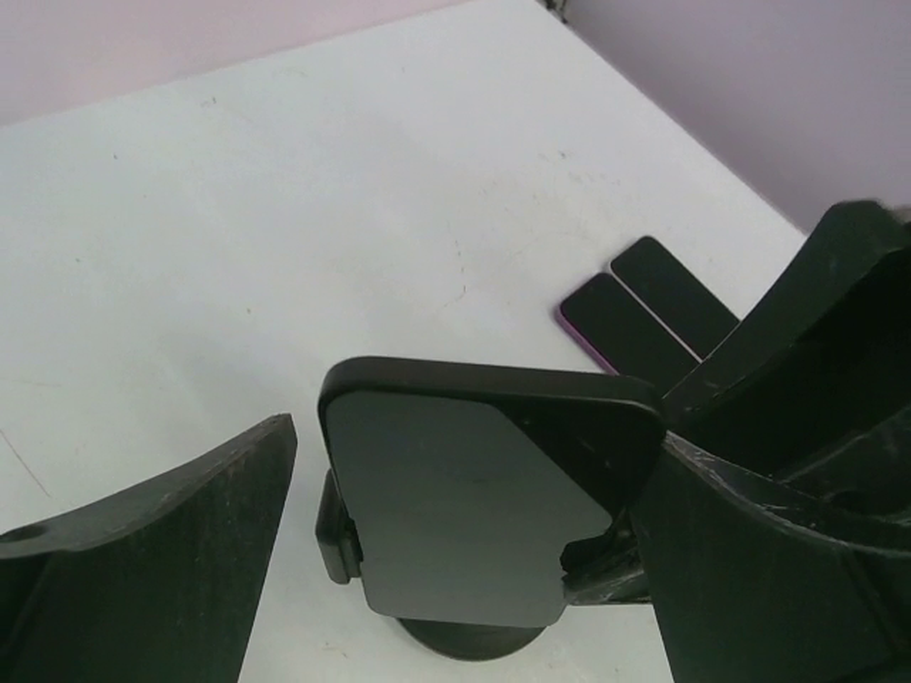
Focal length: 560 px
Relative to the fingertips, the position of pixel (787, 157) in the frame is higher.
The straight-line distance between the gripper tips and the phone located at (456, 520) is 3 cm.
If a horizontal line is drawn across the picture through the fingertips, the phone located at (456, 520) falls below it.
